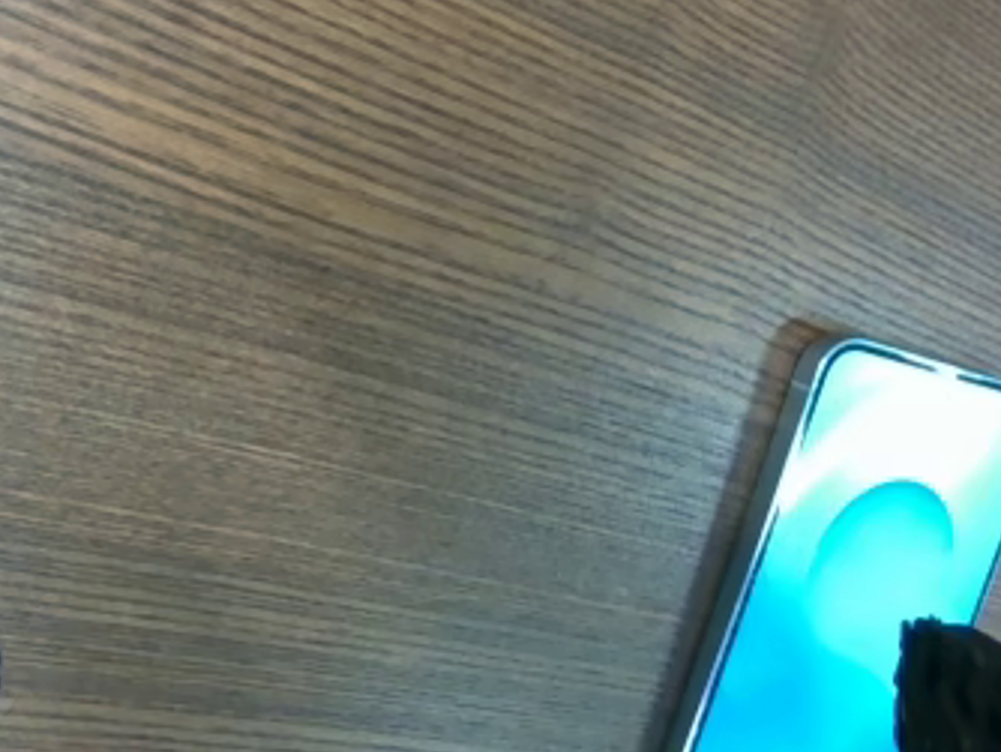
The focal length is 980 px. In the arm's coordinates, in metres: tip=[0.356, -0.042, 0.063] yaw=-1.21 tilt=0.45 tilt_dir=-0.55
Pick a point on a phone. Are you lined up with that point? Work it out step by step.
Phone: at (903, 453)
Going straight down, the gripper lands at: (298, 439)
Gap right in the image ≈ 0.129 m
Gap up in the image ≈ -0.015 m
Image right, in the arm's axes = (cos(yaw), sin(yaw)) = (cos(-1.21), sin(-1.21)) = (0.353, -0.936)
Image up, in the arm's axes = (-sin(yaw), cos(yaw)) = (0.936, 0.353)
Move = gap right × image right + gap up × image up = 0.129 × (0.353, -0.936) + (-0.015) × (0.936, 0.353) = (0.031, -0.126) m
Target = tip + move = (0.356, -0.042) + (0.031, -0.126) = (0.387, -0.168) m
Length of the move = √(0.031² + (-0.126)²) = 0.130 m
Lined up (within 0.02 m)? 0.130 ≥ 0.02, so no
